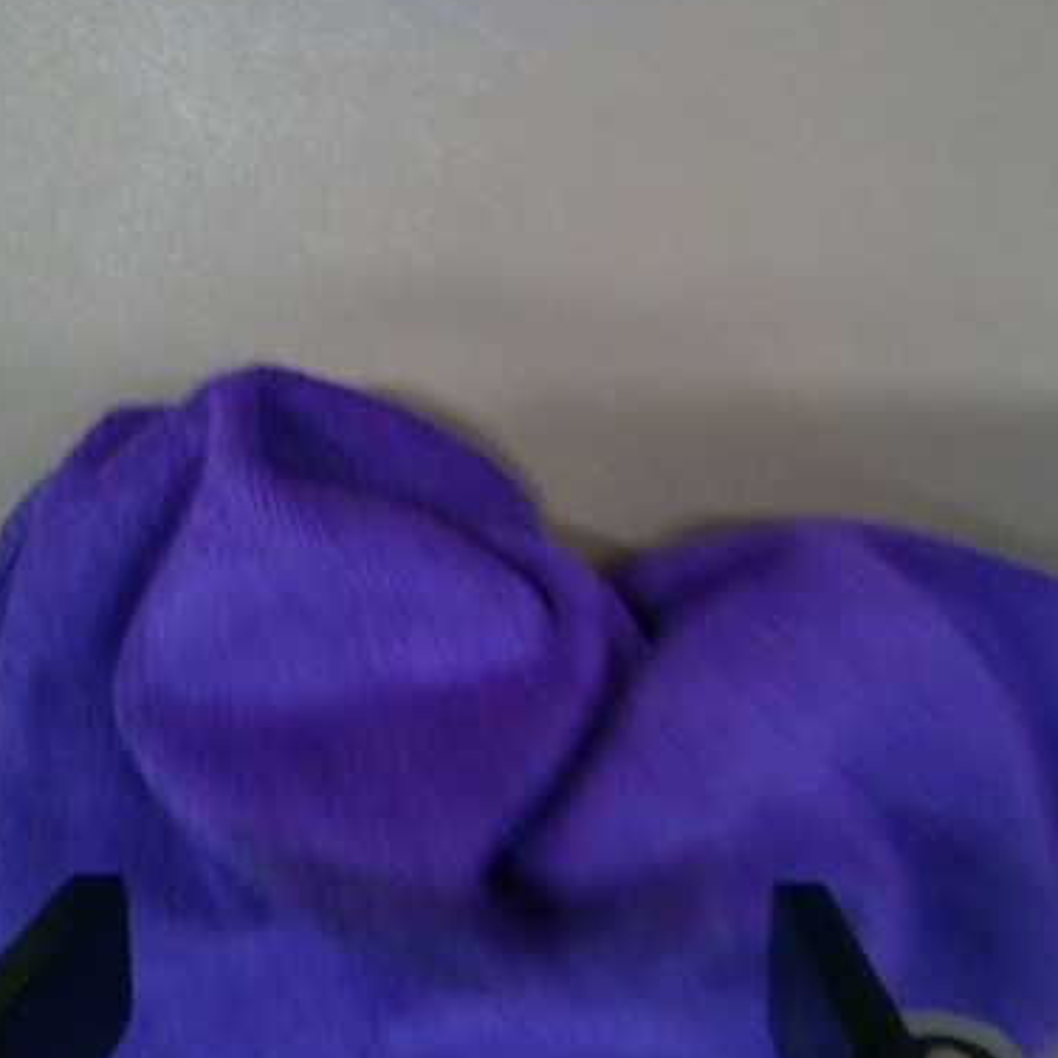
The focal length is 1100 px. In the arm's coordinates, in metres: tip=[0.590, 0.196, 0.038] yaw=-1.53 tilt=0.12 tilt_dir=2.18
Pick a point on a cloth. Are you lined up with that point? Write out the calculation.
Cloth: pixel (452, 799)
Where the gripper would land: (472, 860)
Gap right in the picture ~ -0.004 m
Gap up in the picture ~ 0.010 m
Picture right, in the arm's axes = (cos(yaw), sin(yaw)) = (cos(-1.53), sin(-1.53)) = (0.041, -0.999)
Picture up, in the arm's axes = (-sin(yaw), cos(yaw)) = (0.999, 0.041)
Move = gap right * picture right + gap up * picture up = -0.004 * (0.041, -0.999) + 0.010 * (0.999, 0.041) = (0.010, 0.004) m
Target = tip + move = (0.590, 0.196) + (0.010, 0.004) = (0.600, 0.200) m
Length of the move = sqrt(0.010**2 + 0.004**2) = 0.011 m
Lined up (within 0.02 m)? 0.011 < 0.02, so yes
